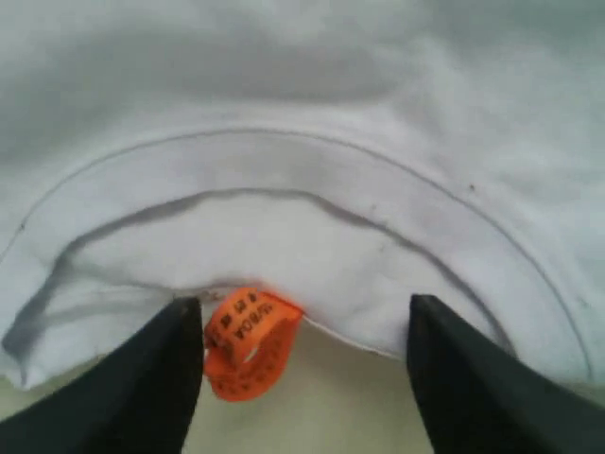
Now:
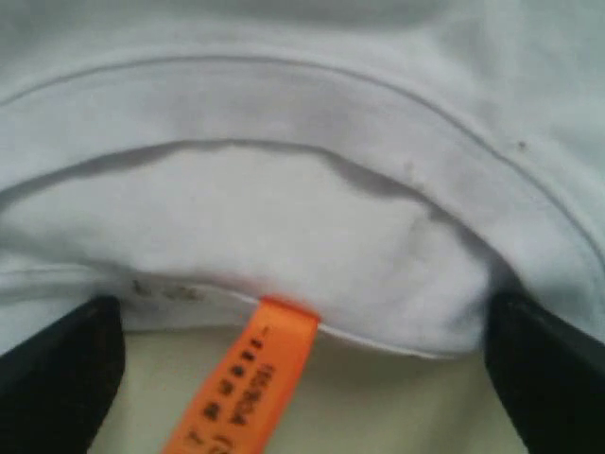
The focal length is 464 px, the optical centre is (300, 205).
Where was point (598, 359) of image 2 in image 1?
on the gripper
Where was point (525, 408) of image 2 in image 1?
on the gripper
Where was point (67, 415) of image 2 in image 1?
on the gripper
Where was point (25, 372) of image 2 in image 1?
on the gripper
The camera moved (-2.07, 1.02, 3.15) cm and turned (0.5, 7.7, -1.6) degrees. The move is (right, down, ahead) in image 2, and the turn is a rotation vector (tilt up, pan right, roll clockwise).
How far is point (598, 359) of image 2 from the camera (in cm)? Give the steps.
Match in image 1: it moves with the camera, so can't triangulate
Depth ~ 8.4 cm
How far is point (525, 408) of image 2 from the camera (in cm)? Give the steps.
Match in image 1: it moves with the camera, so can't triangulate
Depth ~ 10.3 cm
